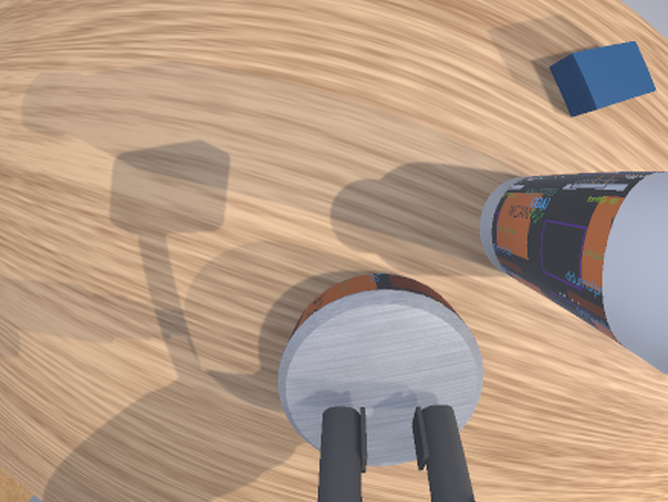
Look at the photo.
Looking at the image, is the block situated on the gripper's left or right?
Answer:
Right.
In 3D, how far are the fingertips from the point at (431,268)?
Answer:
0.068 m.
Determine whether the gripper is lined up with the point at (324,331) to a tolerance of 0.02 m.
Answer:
No.
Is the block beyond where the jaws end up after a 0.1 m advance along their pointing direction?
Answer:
No.
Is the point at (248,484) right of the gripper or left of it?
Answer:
Left.
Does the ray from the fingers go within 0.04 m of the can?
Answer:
Yes.
